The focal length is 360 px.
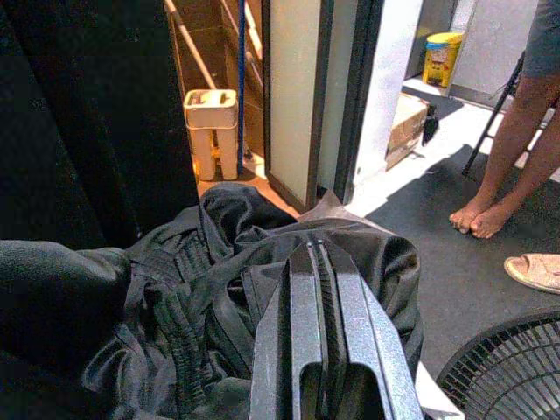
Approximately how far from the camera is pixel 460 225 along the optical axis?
3.946 ft

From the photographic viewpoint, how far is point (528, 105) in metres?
1.069

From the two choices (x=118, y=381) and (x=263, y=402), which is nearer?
(x=263, y=402)

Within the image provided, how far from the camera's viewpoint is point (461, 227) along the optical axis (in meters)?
1.202

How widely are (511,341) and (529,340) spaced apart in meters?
0.015

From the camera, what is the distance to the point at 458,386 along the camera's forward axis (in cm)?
36.3

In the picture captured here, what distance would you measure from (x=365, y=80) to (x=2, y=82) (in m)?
0.927

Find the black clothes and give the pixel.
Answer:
(210, 262)

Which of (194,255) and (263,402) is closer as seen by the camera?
(263,402)

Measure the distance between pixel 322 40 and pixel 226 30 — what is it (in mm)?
550

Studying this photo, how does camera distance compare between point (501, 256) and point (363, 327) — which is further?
point (501, 256)

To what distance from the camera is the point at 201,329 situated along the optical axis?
30.8 centimetres

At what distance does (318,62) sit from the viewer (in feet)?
3.005

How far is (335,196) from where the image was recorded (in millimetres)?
1270

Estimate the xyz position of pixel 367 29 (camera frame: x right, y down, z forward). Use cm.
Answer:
(23.8, -47.8, 93.9)

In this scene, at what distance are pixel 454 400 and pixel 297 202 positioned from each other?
0.895 meters

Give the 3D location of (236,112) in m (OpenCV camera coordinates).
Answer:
(-0.154, -0.346, 1.287)

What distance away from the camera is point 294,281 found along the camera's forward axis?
8.5cm
